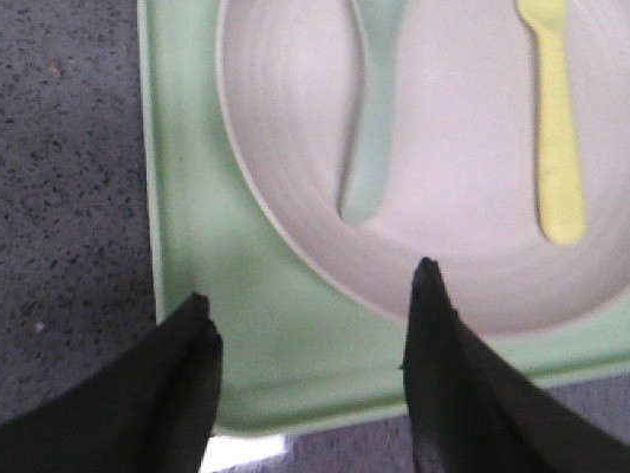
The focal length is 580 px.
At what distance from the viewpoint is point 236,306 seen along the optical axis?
0.231m

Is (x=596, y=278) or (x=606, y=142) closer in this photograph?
(x=596, y=278)

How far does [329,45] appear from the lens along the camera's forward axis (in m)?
0.258

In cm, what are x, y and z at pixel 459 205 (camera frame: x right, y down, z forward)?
(6.7, -1.4, 26.6)

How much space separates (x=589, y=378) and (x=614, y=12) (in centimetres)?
18.2

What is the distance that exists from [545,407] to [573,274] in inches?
7.76

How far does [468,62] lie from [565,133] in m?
0.057

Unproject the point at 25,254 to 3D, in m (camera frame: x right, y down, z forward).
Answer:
(-0.105, 0.006, 0.215)

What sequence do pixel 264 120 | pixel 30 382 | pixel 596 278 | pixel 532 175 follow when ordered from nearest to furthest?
pixel 30 382, pixel 264 120, pixel 596 278, pixel 532 175

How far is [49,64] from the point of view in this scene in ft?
0.734

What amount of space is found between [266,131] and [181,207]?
0.045 meters

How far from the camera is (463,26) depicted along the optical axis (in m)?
0.281

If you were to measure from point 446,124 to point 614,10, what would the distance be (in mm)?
111

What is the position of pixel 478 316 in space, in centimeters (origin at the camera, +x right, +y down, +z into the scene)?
(6.8, 3.3, 24.1)

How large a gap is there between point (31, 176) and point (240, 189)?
0.077 metres

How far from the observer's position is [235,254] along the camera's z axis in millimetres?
234

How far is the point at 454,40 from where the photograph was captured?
0.278 m

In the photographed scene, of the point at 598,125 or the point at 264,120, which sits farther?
the point at 598,125

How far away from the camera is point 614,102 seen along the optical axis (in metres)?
0.291

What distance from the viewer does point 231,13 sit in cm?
21.6

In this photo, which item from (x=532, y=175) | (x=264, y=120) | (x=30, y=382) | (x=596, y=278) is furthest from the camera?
(x=532, y=175)

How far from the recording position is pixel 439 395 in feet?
0.346

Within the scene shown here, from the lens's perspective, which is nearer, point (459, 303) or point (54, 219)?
point (54, 219)
